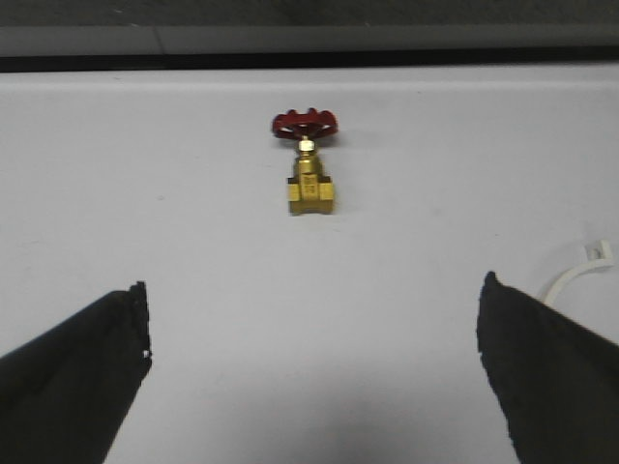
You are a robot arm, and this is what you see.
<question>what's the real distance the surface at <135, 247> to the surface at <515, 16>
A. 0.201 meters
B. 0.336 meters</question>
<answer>B</answer>
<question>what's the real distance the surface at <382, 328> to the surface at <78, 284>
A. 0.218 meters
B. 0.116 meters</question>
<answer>A</answer>
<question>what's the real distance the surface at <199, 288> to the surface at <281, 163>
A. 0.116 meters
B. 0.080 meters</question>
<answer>A</answer>
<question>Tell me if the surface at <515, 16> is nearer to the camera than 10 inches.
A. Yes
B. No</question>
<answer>B</answer>
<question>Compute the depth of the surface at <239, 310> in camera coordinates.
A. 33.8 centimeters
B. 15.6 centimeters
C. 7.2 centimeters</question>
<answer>A</answer>
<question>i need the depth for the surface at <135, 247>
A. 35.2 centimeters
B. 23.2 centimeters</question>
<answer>A</answer>
